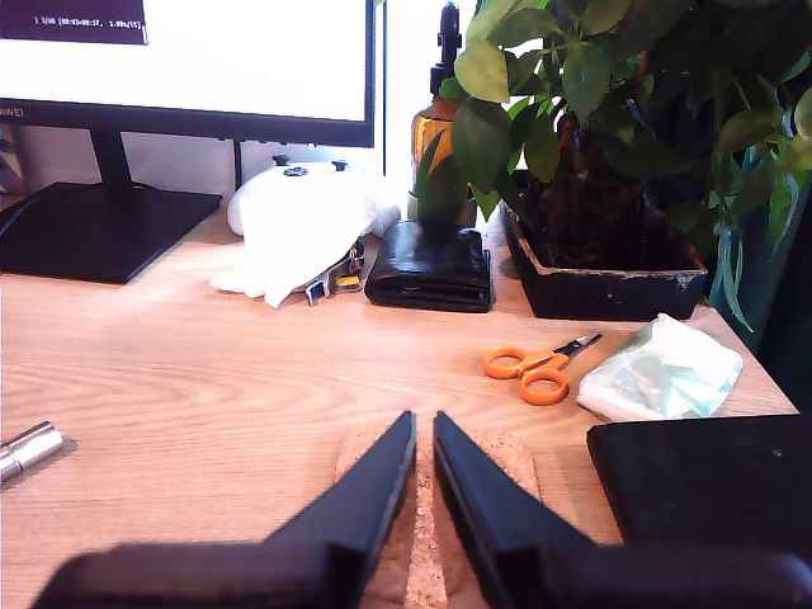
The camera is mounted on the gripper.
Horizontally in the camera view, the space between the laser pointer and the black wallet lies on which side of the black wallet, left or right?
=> left
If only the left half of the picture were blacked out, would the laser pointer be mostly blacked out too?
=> yes
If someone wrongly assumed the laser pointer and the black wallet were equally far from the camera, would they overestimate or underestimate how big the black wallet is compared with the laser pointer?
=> underestimate
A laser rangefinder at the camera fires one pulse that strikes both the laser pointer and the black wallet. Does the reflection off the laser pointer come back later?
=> no
